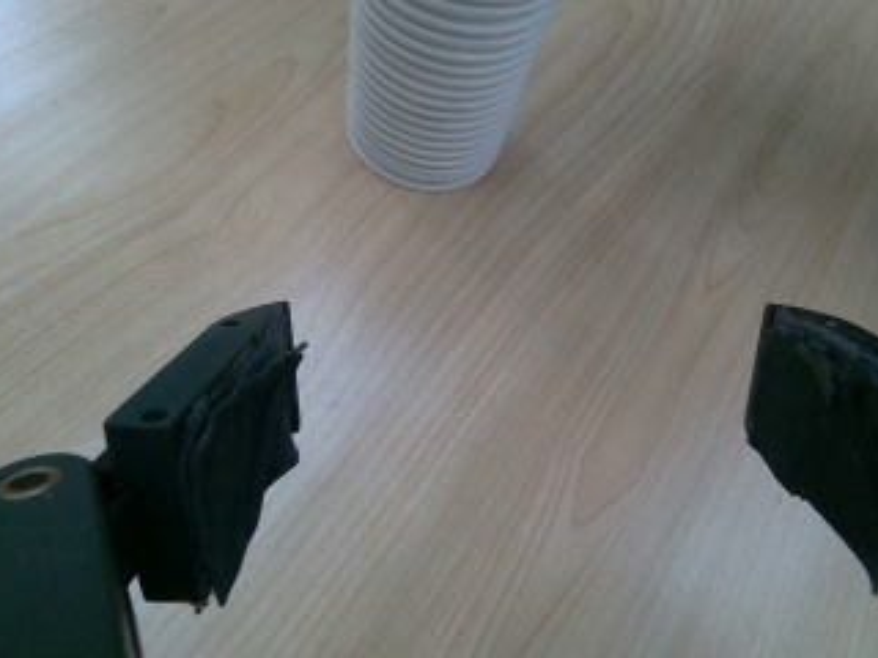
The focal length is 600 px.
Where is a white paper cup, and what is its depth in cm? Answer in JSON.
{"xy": [440, 50], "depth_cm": 19.9}
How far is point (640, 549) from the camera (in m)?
0.212
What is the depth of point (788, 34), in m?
0.375
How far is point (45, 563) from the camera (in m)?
0.051
